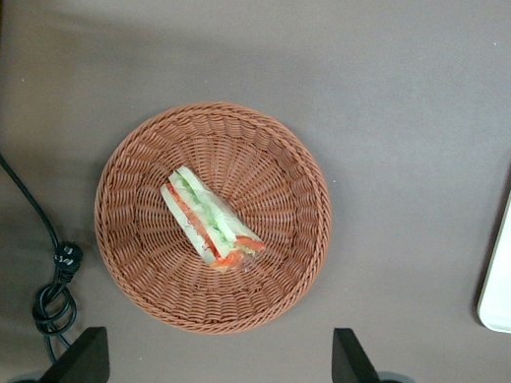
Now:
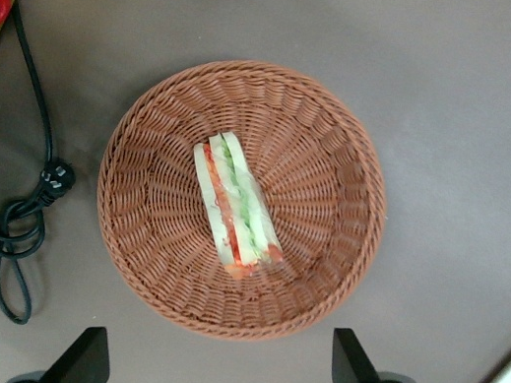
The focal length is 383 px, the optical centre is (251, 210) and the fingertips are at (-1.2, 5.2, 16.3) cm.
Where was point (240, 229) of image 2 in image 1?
[212, 234]
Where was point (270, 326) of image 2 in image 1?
[276, 304]
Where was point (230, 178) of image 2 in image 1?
[193, 200]
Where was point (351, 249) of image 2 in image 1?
[313, 217]
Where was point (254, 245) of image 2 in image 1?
[225, 240]
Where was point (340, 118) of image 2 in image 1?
[256, 121]
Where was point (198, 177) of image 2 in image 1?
[170, 210]
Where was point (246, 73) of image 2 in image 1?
[173, 118]
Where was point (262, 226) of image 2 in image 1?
[227, 225]
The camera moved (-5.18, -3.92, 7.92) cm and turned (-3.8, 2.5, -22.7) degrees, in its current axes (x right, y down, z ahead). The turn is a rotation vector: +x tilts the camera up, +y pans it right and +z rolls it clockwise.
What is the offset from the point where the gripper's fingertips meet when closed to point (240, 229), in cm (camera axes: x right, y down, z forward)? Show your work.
Same point in image 1: (212, 234)
Lens distortion: small
Corrected for the turn = (212, 234) rotated by (3.8, -2.5, 22.7) degrees = (194, 189)
Parallax in x = 194 - 240 = -46 px
Pixels from centre = 194 - 251 = -57 px
Depth = (focal length * move right - pixels from centre * move ahead) / parallax = (383 * (-5.18) - (-57) * 7.92) / (-46) = (-1983.94 - (-451.44)) / (-46) = -1532.5 / (-46) = 33.3 cm
Right of the camera = (x - centre x) * depth / focal length = (240 - 251) * 33.3 / 383 = -1.0 cm
Down from the camera = (y - centre y) * depth / focal length = (229 - 210) * 33.3 / 383 = 1.7 cm
Offset = (right, down, depth) - fingertips = (-1.0, 1.7, 33.3) - (-1.2, 5.2, 16.3) = (0.2, -3.5, 17.0) cm
If I closed now, would that point be between the fingertips? no
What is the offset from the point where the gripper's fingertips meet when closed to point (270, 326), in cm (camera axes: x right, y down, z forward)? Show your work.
Same point in image 1: (276, 304)
Lens distortion: small
Corrected for the turn = (276, 304) rotated by (3.8, -2.5, 22.7) degrees = (227, 277)
Parallax in y = 277 - 326 = -49 px
Pixels from centre = 277 - 210 = 67 px
Depth = (focal length * move down - pixels from centre * move ahead) / parallax = (383 * (-3.92) - 67 * 7.92) / (-49) = (-1501.36 - 530.64) / (-49) = -2032 / (-49) = 41.5 cm
Right of the camera = (x - centre x) * depth / focal length = (270 - 251) * 41.5 / 383 = 2.1 cm
Down from the camera = (y - centre y) * depth / focal length = (326 - 210) * 41.5 / 383 = 12.6 cm
Offset = (right, down, depth) - fingertips = (2.1, 12.6, 41.5) - (-1.2, 5.2, 16.3) = (3.3, 7.4, 25.2) cm
If I closed now, would that point be between the fingertips? no
